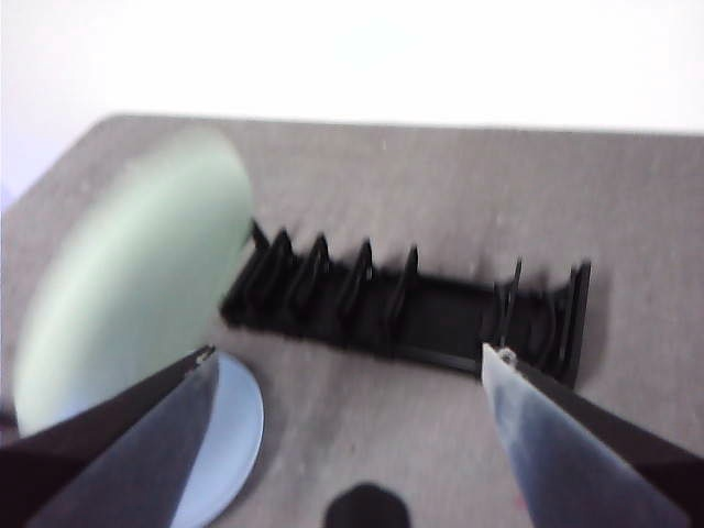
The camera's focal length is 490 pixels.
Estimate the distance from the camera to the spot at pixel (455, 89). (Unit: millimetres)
723 millimeters
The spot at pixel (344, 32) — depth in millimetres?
710 millimeters
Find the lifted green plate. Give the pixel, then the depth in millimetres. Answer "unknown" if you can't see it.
(132, 297), 313 millimeters
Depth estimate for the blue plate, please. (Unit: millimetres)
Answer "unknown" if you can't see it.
522 millimeters
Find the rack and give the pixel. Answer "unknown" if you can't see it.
(407, 308)
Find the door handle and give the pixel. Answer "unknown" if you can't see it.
unknown
